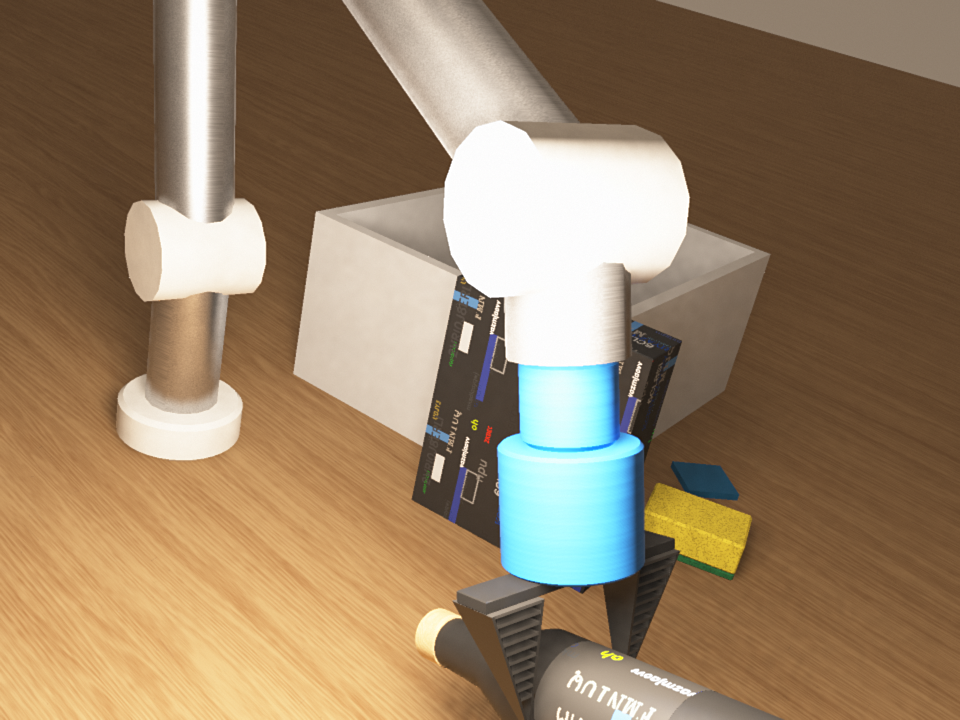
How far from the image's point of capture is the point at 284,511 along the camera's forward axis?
0.83 m

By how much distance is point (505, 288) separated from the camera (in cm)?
46.7

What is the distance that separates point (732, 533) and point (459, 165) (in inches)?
19.71

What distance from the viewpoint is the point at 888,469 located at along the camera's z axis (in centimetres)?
111.6

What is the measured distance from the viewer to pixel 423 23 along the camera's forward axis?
522 mm

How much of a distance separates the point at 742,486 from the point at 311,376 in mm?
433

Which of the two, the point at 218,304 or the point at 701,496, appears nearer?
the point at 218,304

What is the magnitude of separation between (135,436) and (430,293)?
273 mm

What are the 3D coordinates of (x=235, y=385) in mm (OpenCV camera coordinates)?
(-232, 24, 997)

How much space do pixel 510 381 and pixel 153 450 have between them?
0.30 metres

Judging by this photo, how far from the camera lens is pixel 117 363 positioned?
3.247 ft

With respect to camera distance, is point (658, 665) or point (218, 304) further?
point (218, 304)

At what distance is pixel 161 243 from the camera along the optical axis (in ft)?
2.55

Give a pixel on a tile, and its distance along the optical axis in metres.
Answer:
(704,480), 1.000 metres

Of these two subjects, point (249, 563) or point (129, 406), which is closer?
point (249, 563)

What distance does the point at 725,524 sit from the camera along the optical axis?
880 millimetres

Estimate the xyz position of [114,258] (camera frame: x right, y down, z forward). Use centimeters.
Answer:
(-42.0, -11.7, 120.6)

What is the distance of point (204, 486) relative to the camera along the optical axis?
0.84 metres
